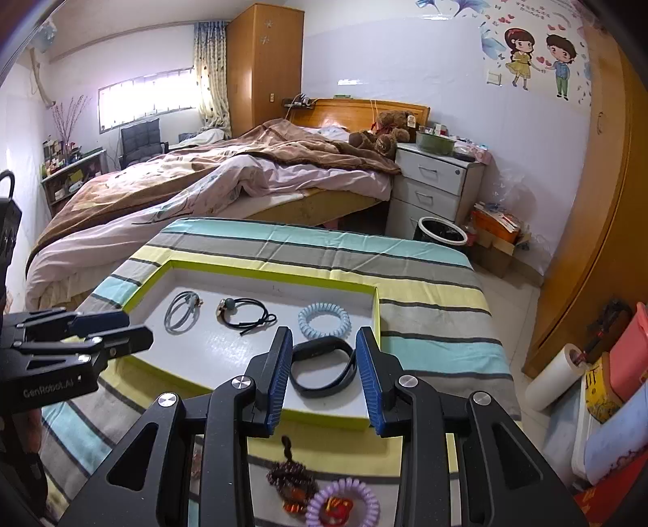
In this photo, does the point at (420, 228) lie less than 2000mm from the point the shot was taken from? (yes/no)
Yes.

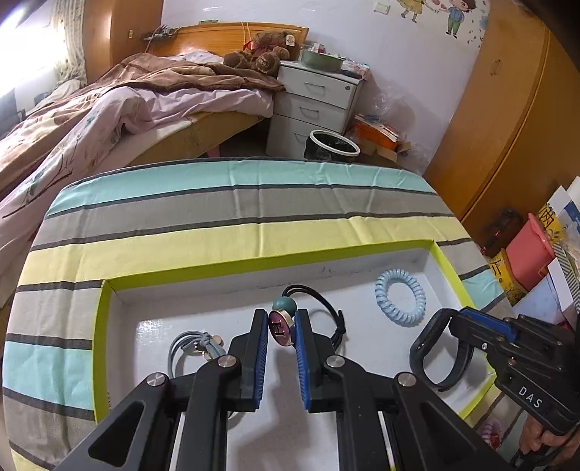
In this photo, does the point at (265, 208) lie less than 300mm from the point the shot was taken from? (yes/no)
Yes.

